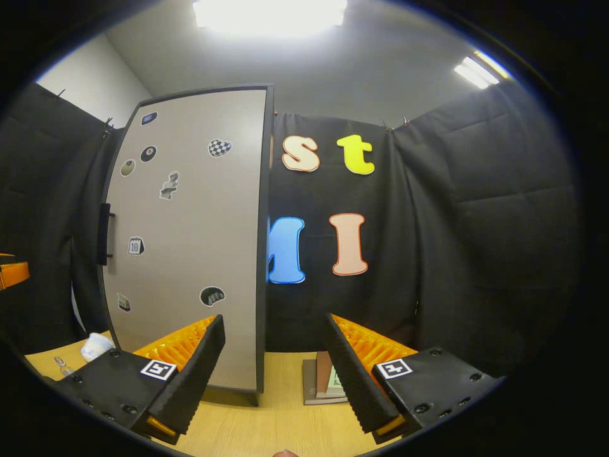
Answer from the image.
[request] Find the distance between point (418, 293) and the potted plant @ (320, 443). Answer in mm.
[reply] I don't see the potted plant anywhere in the frame.
[request] Tell me how far into the scene the cabinet sits, measured from the camera. Answer in mm.
[reply] I'd say 333 mm.
[request] Distance from the handle @ (104, 225) to point (424, 308) (mm)?
[reply] ~1074 mm
